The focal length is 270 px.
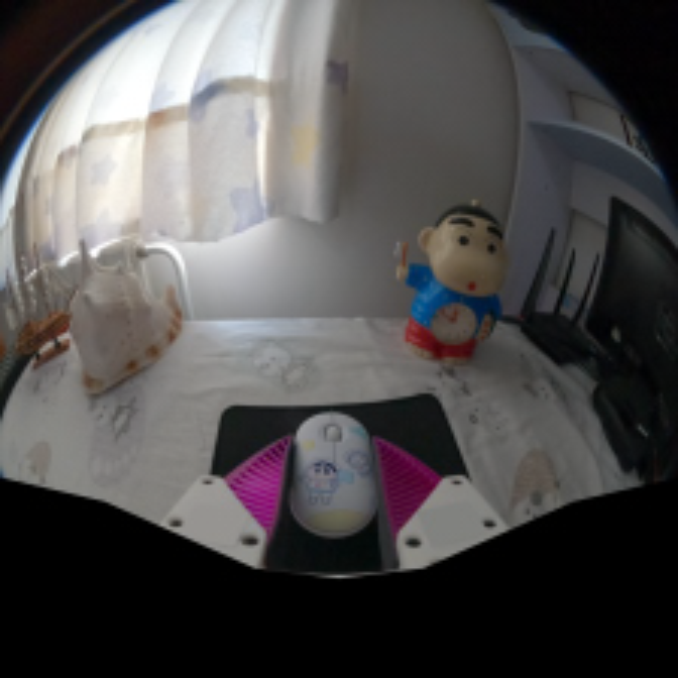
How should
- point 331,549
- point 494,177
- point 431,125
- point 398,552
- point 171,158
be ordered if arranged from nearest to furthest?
point 398,552 < point 331,549 < point 171,158 < point 431,125 < point 494,177

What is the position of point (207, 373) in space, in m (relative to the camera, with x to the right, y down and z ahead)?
(-0.169, 0.046, 0.307)

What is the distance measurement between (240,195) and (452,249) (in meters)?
0.37

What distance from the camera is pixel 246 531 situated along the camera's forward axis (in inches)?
2.54

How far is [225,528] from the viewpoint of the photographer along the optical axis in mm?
64

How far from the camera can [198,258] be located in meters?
0.57

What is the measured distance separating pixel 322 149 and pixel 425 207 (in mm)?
286

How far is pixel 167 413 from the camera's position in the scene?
0.25 metres

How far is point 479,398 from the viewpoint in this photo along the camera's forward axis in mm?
316

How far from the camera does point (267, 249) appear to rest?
583 millimetres

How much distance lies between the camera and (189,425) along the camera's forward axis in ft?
0.79

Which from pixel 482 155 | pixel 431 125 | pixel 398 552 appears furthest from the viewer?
pixel 482 155

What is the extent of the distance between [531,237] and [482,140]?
0.31m

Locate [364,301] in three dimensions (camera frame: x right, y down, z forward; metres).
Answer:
(0.067, -0.097, 0.690)

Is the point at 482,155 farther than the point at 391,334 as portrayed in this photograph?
Yes

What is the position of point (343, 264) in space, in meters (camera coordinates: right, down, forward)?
(0.010, -0.177, 0.626)

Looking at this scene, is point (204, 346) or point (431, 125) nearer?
point (204, 346)

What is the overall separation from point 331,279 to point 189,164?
43.2 centimetres

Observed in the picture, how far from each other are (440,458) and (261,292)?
56.0 centimetres

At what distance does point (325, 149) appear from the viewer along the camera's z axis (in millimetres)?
386

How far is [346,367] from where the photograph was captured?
0.34 meters

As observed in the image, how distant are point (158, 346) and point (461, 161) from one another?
2.363 feet
